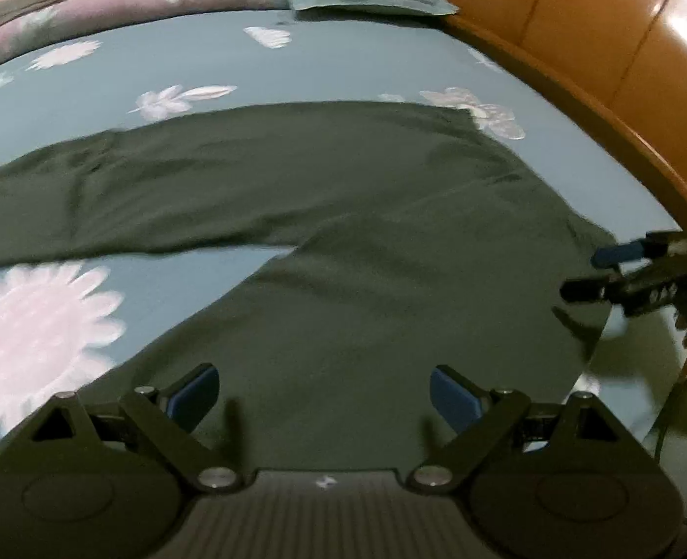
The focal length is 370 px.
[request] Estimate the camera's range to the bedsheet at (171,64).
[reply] 41.4 cm
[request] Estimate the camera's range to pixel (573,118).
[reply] 59.4 cm
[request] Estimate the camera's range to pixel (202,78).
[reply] 39.2 cm
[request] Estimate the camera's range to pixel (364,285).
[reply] 24.0 cm
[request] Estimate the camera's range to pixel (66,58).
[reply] 41.7 cm
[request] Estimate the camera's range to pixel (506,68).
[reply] 68.8 cm
